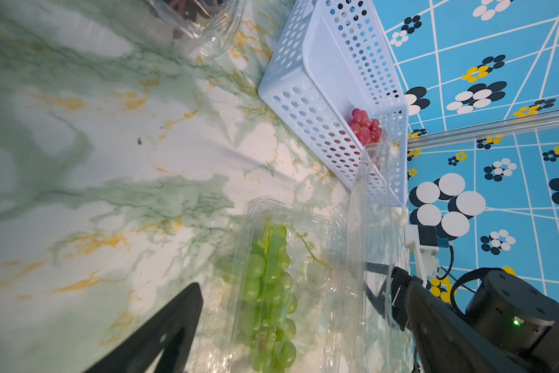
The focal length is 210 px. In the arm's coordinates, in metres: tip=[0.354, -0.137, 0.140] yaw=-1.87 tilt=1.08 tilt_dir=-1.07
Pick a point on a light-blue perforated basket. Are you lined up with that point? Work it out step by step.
Light-blue perforated basket: at (315, 106)
Going straight down, the gripper lands at: (178, 263)
Error right in the image ≈ 0.094 m
Error up in the image ≈ 0.147 m
Image right, in the arm's axes = (cos(yaw), sin(yaw)) = (cos(-1.87), sin(-1.87)) = (-0.295, -0.956)
Image up, in the arm's axes = (-sin(yaw), cos(yaw)) = (0.956, -0.295)
Move = error right × image right + error up × image up = 0.094 × (-0.295, -0.956) + 0.147 × (0.956, -0.295) = (0.113, -0.133) m
Goal = tip + move = (0.354, -0.137) + (0.113, -0.133) = (0.467, -0.270) m
Distance to move = √(0.113² + (-0.133)²) = 0.175 m
Lined up (within 0.02 m)? 0.175 ≥ 0.02, so no
